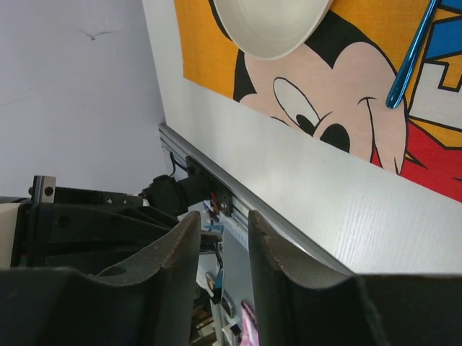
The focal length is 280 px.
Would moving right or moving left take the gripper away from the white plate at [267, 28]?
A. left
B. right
A. left
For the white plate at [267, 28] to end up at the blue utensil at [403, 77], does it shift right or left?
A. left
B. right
B. right
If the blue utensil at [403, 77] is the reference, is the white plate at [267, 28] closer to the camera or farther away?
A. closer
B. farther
B. farther
